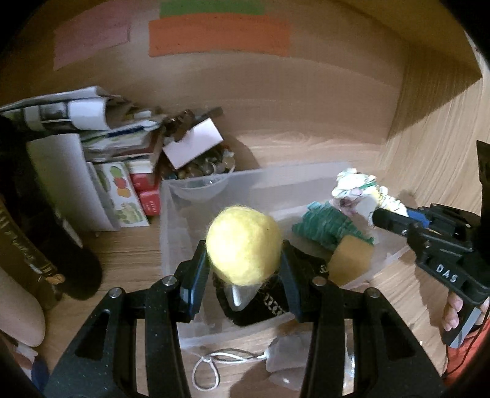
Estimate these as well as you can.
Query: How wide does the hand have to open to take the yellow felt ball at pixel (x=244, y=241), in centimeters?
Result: 4.3 cm
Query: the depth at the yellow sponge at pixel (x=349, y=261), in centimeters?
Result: 14.4 cm
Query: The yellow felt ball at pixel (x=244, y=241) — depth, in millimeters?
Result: 98 mm
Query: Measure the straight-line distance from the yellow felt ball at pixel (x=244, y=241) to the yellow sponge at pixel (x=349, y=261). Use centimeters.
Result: 11.0 cm
